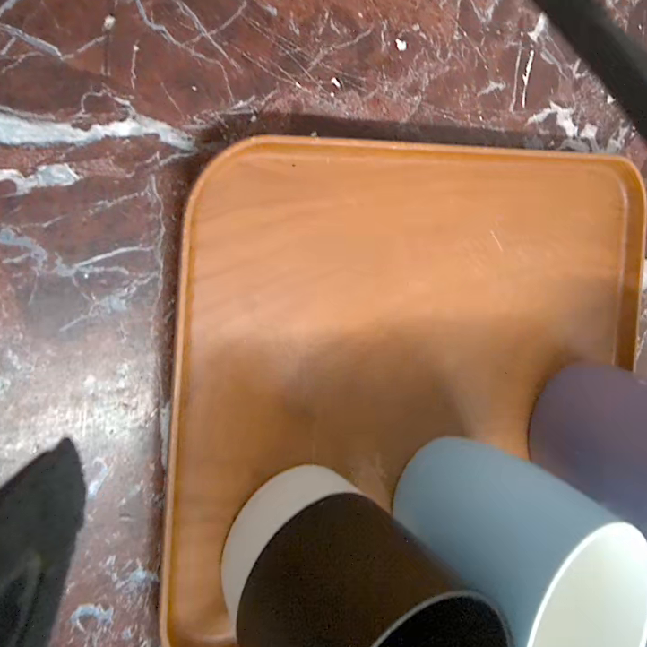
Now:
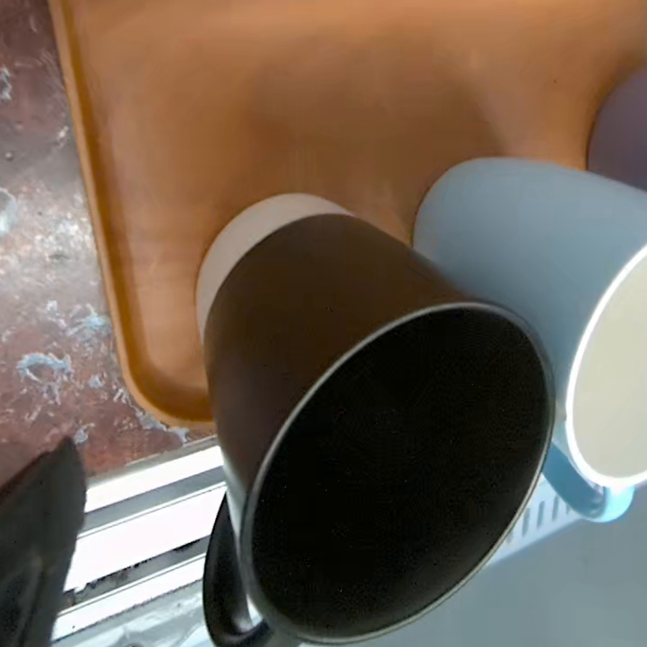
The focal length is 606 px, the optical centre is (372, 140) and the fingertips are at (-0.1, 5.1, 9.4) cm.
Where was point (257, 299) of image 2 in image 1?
[296, 579]
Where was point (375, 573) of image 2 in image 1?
out of view
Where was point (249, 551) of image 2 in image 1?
out of view
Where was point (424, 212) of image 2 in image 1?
[404, 481]
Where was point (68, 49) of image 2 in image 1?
[181, 350]
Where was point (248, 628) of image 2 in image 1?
out of view
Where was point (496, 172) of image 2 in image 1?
[462, 454]
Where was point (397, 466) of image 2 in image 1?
out of view
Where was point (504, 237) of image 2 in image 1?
[472, 519]
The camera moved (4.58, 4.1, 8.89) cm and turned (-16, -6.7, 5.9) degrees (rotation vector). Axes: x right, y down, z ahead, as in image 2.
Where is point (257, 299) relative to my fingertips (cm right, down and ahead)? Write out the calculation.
Match in image 1: (296, 579)
Lens distortion: small
With the camera's turn undone = (296, 579) rotated by (16, 6.7, -5.9) degrees = (404, 360)
Disparity in x = 404 - 257 = 147 px
Pixels from centre = 404 - 372 = 32 px
Depth = (focal length * move right - pixels from centre * move ahead) / disparity = (606 * 4.58 - 32 * 8.89) / 147 = (2775.48 - 284.48) / 147 = 2491 / 147 = 16.9 cm
Right of the camera ≈ -3.2 cm
Down from the camera ≈ 4.2 cm
From the fingertips = (right, down, depth) - fingertips = (-3.2, 4.2, 16.9) - (-0.1, 5.1, 9.4) = (-3.1, -0.9, 7.5) cm
Would closing now pinch that exact spot? no
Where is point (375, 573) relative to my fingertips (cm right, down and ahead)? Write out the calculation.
Match in image 1: out of view, so can't triangulate
Estimated depth ≈ 16.7 cm
Right of the camera ≈ 0.1 cm
Down from the camera ≈ 11.2 cm
From the fingertips = (right, down, depth) - fingertips = (0.1, 11.2, 16.7) - (-0.1, 5.1, 9.4) = (0.2, 6.1, 7.3) cm
Would closing now pinch that exact spot? no
